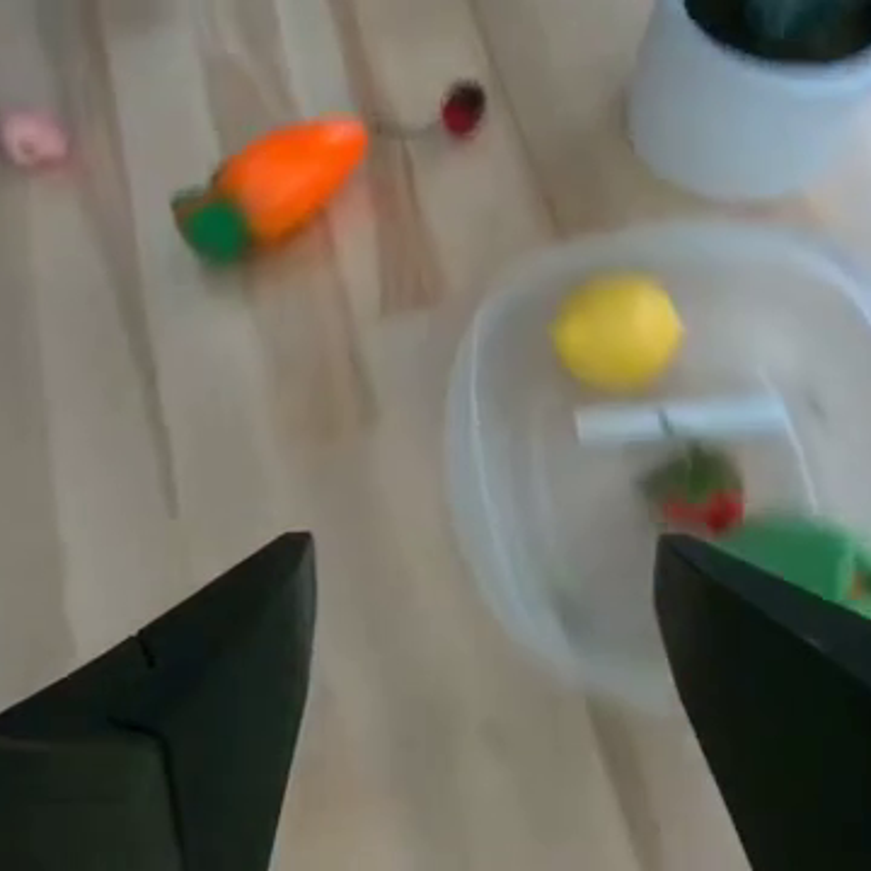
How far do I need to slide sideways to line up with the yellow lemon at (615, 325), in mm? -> Best guess: 56 mm to the right.
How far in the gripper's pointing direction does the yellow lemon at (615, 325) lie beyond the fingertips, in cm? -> Approximately 18.5 cm.
